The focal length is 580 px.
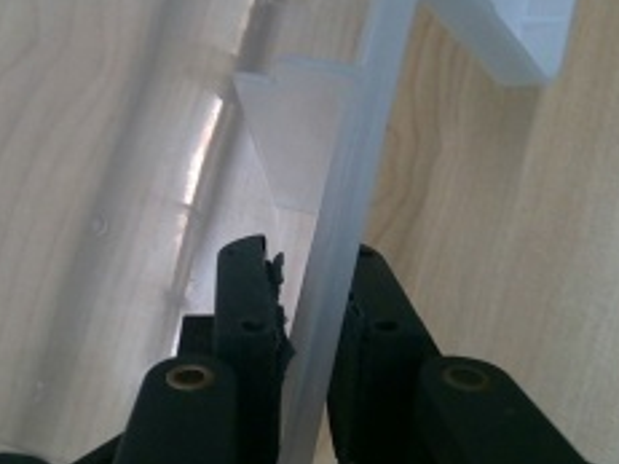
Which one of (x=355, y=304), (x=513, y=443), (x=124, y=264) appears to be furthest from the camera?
(x=124, y=264)

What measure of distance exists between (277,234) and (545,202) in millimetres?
78

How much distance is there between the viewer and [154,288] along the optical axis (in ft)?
0.570

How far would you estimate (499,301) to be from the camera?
17.4cm

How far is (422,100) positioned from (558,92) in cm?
3.9

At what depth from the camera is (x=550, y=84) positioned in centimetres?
18.4

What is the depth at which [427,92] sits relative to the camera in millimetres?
184

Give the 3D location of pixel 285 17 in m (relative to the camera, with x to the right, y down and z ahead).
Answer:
(-0.008, -0.069, 0.188)

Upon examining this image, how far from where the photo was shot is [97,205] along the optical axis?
0.178 meters

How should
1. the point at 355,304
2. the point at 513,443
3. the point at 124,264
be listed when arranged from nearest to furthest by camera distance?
the point at 513,443 < the point at 355,304 < the point at 124,264

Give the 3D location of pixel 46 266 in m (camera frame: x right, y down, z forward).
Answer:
(-0.083, 0.011, 0.175)

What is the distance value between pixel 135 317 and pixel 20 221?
0.050 metres

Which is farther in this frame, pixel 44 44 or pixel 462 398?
pixel 44 44

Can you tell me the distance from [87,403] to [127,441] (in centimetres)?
12.2

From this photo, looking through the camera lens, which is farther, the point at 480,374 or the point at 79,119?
the point at 79,119

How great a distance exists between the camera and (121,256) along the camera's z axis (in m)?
0.175

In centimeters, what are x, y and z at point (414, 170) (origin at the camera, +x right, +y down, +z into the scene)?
(3.1, -1.8, 18.0)

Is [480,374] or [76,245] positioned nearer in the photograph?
[480,374]

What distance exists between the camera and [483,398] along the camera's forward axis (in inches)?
2.75

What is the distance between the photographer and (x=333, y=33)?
187mm

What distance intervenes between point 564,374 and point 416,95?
9.1cm

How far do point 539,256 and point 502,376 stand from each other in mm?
110

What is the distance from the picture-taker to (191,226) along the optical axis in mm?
177
